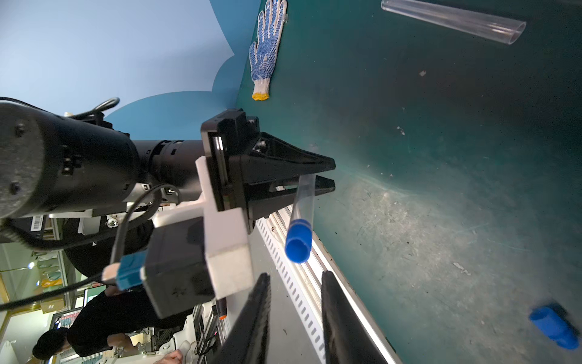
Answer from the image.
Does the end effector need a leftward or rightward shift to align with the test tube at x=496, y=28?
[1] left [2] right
[2] right
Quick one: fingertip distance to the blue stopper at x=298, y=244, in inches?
0.7 in
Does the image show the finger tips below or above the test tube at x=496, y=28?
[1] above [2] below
[2] below
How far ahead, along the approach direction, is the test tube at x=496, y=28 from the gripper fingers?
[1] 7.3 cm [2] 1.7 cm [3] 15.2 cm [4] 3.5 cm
[3] 15.2 cm
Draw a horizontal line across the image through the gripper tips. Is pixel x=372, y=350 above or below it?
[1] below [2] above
[1] below
